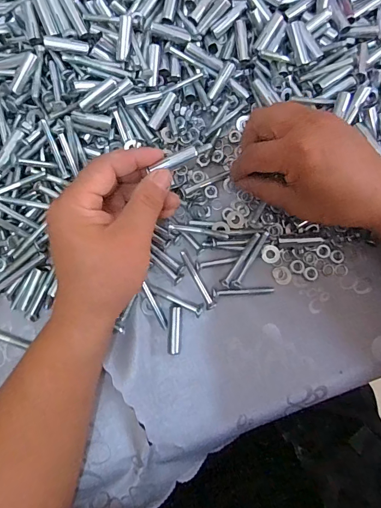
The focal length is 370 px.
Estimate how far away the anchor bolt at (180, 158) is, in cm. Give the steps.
Edges: (149, 172), (210, 144)
Physical size ≈ 5.3 cm
Apparent size = √((210 - 149)² + (172 - 144)²) = 67 px
Distance = focal length · physical size / apparent size = 370 · 5.3 / 67 = 29.3 cm
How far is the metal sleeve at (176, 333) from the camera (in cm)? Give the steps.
Edges: (176, 305), (173, 355)
Physical size ≈ 4.3 cm
Apparent size = √((176 - 173)² + (355 - 305)²) = 50 px
Distance = focal length · physical size / apparent size = 370 · 4.3 / 50 = 31.8 cm
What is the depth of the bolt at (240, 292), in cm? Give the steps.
Edges: (212, 292), (274, 290)
Physical size ≈ 5.5 cm
Apparent size = √((274 - 212)² + (292 - 290)²) = 62 px
Distance = focal length · physical size / apparent size = 370 · 5.5 / 62 = 32.8 cm
